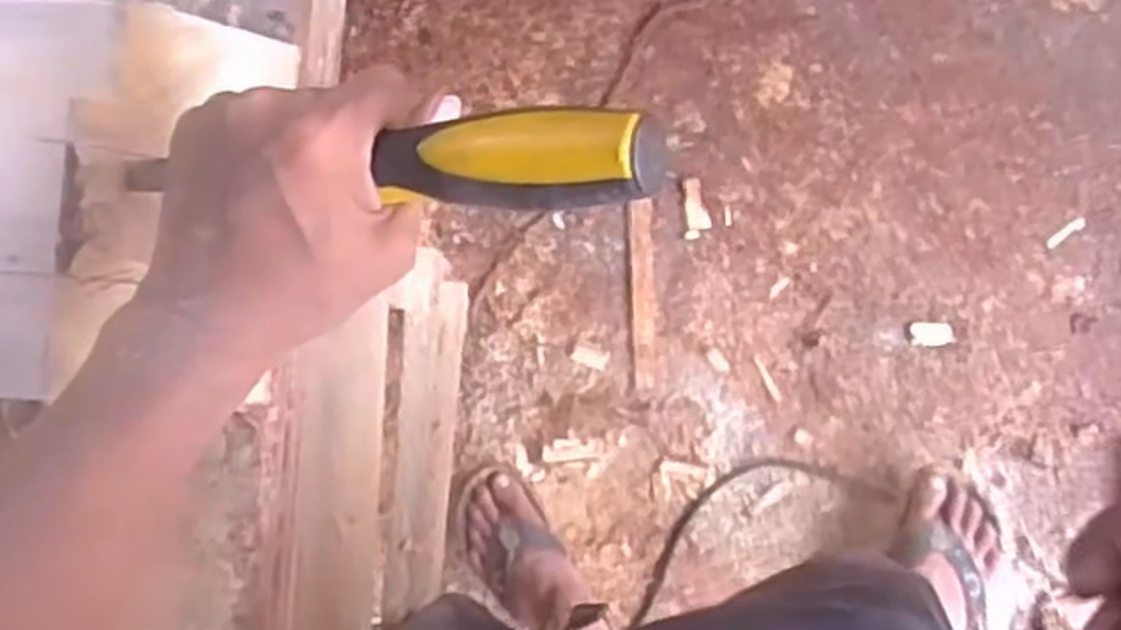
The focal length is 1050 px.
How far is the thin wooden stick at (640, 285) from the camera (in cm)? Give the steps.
Endpoints: (640, 199), (644, 392)
Real size ≈ 23.3 cm
Size in pixels = √((644 − 640)² + (392 − 199)²) = 193 px
Distance from the camera = focal length × real size ÷ size in pixels = 1050 × 23.3 ÷ 193 = 126.8 cm
